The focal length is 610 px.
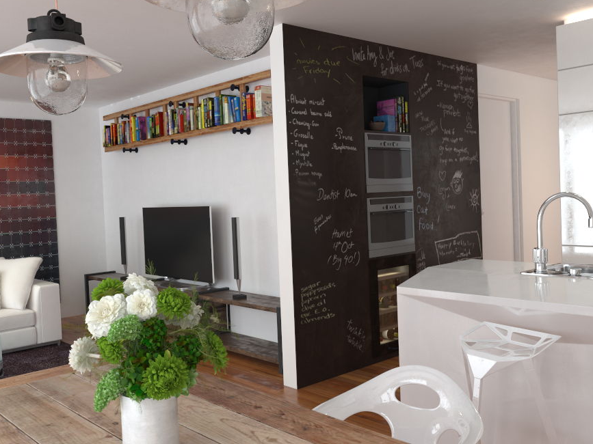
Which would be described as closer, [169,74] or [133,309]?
[133,309]

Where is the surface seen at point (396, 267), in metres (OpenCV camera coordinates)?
(0.80, 0.37, 4.93)

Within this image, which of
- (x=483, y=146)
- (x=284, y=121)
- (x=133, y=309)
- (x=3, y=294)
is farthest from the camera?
(x=483, y=146)

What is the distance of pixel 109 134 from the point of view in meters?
6.83

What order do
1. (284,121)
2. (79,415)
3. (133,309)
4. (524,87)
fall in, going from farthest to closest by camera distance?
(524,87) → (284,121) → (79,415) → (133,309)

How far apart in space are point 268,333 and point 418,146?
204cm

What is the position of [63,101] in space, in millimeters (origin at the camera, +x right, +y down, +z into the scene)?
(-657, -340, 1686)

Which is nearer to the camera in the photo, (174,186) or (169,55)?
(169,55)

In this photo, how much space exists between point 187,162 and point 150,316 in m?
4.80

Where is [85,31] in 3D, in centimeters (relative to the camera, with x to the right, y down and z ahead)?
(-143, -129, 404)

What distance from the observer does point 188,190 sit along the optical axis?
6021 millimetres

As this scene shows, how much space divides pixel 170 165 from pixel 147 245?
0.87 meters

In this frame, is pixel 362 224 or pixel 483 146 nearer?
pixel 362 224

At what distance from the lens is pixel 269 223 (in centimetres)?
515

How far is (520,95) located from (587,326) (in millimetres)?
4488

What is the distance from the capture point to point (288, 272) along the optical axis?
4192mm

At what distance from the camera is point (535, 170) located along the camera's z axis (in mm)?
6581

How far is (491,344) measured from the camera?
2.51 metres

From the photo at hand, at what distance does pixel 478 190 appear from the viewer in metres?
5.79

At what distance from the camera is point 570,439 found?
254 cm

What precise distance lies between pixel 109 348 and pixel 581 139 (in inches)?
149

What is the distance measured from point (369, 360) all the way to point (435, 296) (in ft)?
6.58

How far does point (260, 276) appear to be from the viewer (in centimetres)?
528
